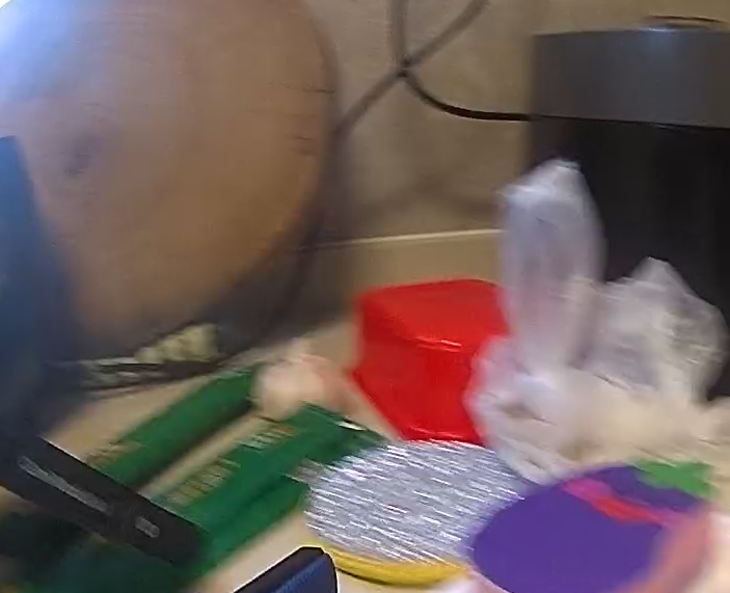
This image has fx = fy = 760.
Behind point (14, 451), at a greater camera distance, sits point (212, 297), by 32.4 cm.
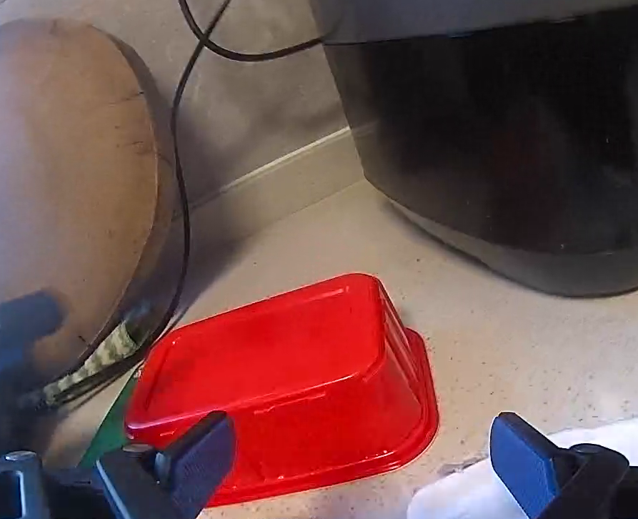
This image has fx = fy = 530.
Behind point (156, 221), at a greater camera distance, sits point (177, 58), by 7.7 cm.
